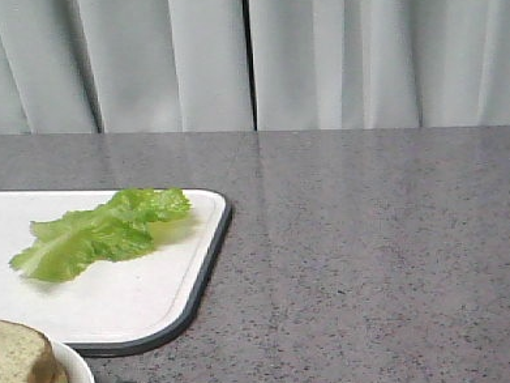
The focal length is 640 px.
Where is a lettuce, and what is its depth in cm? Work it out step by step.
Pixel: (99, 232)
Opposite edges: (11, 266), (189, 202)
Span in pixels = √((189 − 11)² + (266 − 202)²) = 189 px
Actual span ≈ 14.8 cm
Distance from the camera = focal length × actual span ÷ span in pixels = 640 × 14.8 ÷ 189 = 50.1 cm
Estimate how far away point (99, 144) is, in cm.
76.8
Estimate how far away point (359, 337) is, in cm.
43.0
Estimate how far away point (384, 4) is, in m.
0.709
